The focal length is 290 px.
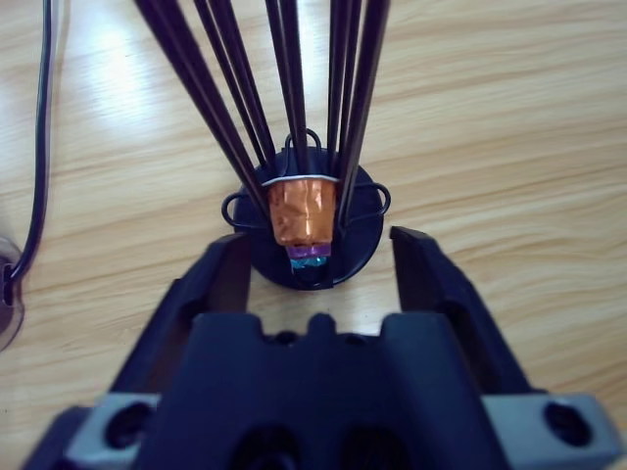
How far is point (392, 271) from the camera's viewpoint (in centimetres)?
21.2

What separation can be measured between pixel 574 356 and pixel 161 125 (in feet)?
1.175

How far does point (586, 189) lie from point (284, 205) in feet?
0.836

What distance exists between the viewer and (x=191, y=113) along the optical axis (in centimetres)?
24.1

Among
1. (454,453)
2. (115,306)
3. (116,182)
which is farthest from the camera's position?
(116,182)

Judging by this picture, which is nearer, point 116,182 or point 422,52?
point 116,182

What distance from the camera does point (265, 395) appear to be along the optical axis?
4.6 centimetres

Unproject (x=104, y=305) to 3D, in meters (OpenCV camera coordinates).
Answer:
(-0.155, 0.041, 0.207)

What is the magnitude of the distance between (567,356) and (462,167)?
6.11 inches

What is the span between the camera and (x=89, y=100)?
0.244 metres

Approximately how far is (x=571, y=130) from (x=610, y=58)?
0.336 ft

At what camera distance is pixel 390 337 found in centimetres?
5.6

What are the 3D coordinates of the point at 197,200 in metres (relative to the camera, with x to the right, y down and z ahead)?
(-0.096, -0.037, 0.225)

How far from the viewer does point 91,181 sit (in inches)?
8.97

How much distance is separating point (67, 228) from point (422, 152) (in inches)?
11.13

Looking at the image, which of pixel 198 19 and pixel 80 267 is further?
pixel 198 19

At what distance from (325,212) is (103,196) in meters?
0.207

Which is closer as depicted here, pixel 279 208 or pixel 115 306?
pixel 279 208

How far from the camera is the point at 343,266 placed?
0.660 ft

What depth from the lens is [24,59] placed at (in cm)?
25.5

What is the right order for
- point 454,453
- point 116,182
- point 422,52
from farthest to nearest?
point 422,52, point 116,182, point 454,453

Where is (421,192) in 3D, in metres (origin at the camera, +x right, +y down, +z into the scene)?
(0.078, -0.043, 0.226)

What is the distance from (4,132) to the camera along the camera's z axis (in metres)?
0.238
